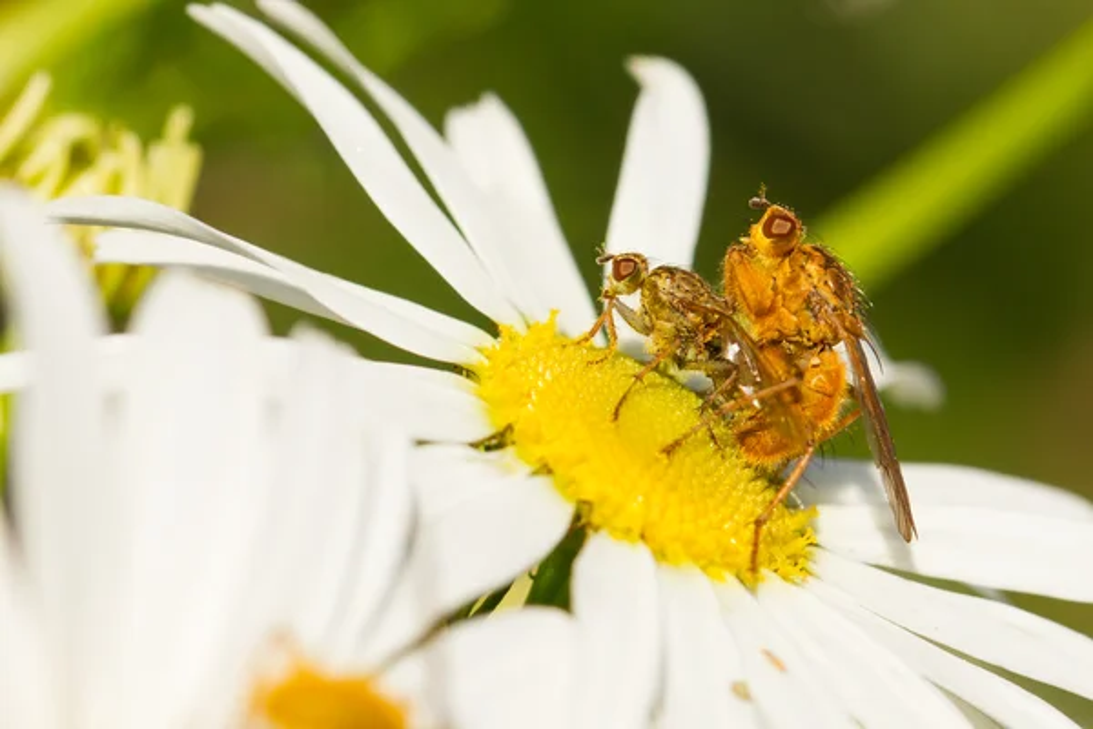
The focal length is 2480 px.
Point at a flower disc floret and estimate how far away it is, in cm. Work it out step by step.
Location: (633, 456)
Edge pixels: (487, 350), (804, 573)
Apparent span = √((804 - 487)² + (573 - 350)²) = 388 px
True span ≈ 1.2 cm
Depth = focal length · true span / apparent span = 2480 · 1.2 / 388 = 7.7 cm
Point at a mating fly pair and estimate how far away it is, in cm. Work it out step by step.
Location: (764, 349)
Edge pixels: (618, 254), (913, 520)
Apparent span = √((913 - 618)² + (520 - 254)²) = 397 px
True span ≈ 1.4 cm
Depth = focal length · true span / apparent span = 2480 · 1.4 / 397 = 8.7 cm
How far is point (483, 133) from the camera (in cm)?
9.7
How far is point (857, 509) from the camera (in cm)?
8.7
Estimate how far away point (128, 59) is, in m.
0.108
